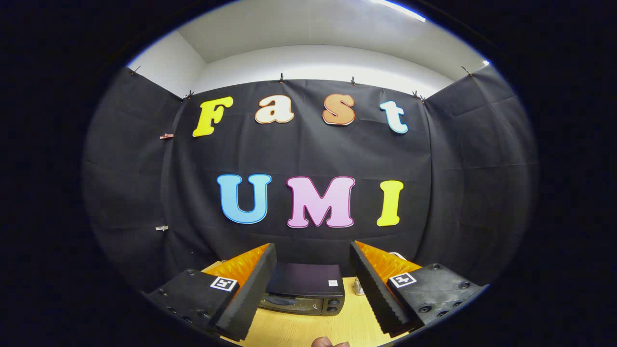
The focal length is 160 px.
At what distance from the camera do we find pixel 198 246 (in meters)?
0.72

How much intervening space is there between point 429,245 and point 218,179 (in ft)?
4.71

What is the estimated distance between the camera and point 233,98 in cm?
80.0

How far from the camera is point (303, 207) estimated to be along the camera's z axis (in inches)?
30.06

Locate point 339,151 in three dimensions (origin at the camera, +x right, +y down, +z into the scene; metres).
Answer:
(0.138, -0.145, 0.793)

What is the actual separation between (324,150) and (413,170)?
55.9cm

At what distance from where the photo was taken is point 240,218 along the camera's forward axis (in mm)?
753

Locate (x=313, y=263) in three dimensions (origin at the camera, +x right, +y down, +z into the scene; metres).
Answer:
(0.000, 0.569, 0.743)

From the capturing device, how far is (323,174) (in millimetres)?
778

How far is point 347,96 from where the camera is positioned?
2.678 feet

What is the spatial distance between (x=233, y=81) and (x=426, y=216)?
1785mm

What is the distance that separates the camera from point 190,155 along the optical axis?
2.518 feet

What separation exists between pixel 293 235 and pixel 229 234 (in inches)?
15.21

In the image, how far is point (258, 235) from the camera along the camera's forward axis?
749 millimetres
